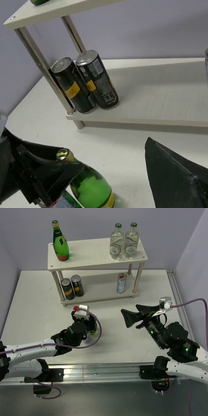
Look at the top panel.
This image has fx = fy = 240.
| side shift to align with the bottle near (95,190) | 0.024 m to the right |
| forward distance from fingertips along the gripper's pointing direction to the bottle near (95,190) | 0.091 m |
